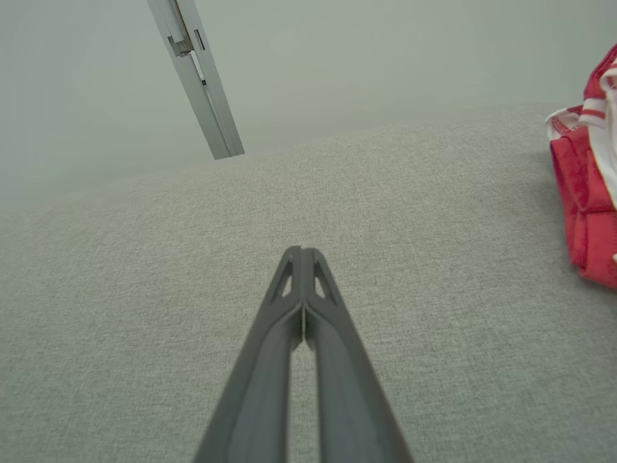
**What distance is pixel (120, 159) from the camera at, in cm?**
That's 71.3 centimeters.

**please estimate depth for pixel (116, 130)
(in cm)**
Approximately 67.1 centimeters.

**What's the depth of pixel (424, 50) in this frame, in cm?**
About 60.7 centimeters from the camera.

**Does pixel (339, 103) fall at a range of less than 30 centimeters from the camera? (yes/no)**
No

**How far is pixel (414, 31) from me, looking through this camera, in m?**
Estimated at 0.589 meters.

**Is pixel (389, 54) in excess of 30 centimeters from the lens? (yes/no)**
Yes

